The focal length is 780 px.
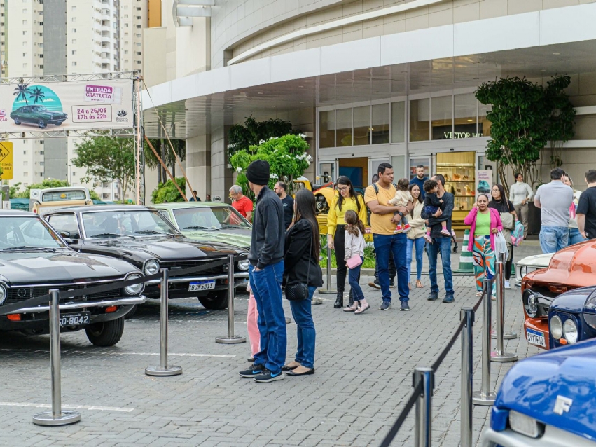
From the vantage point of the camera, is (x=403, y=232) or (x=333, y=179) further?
(x=333, y=179)

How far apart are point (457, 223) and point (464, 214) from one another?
0.54 meters

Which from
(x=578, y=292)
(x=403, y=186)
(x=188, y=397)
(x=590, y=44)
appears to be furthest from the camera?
(x=590, y=44)

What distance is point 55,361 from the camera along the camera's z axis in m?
6.14

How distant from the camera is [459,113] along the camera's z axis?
1019 inches

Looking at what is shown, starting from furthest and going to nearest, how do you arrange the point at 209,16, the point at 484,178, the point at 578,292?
1. the point at 209,16
2. the point at 484,178
3. the point at 578,292

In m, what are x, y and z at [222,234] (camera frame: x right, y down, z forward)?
(-1.29, 0.18, 13.32)

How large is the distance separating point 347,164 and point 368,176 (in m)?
1.40

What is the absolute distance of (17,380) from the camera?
24.7 ft

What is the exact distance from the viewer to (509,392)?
305 centimetres

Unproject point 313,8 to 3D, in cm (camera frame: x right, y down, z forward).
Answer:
(56, -774, 2821)

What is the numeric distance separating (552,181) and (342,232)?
12.7 ft

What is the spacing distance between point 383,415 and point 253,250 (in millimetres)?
2080

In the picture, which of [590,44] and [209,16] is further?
[209,16]

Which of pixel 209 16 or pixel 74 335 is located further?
pixel 209 16

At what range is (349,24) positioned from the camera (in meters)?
27.1

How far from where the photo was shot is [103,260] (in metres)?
9.26

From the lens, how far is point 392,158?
1122 inches

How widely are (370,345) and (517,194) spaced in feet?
44.8

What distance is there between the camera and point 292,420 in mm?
6058

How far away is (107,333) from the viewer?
29.9ft

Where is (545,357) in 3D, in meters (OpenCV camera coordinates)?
(0.95, 0.52, 3.03)

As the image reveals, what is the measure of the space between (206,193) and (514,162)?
913 inches
